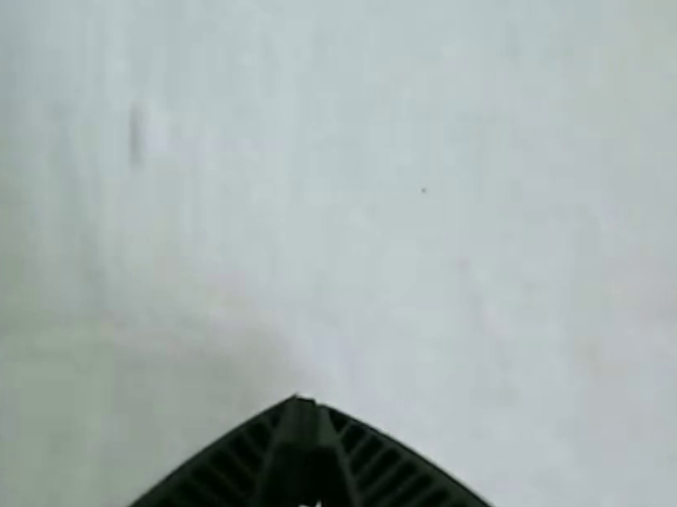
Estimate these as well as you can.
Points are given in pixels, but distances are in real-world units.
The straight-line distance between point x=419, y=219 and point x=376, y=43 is 37 mm.
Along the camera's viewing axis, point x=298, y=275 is 150 mm out.
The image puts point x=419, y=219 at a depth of 148 mm.
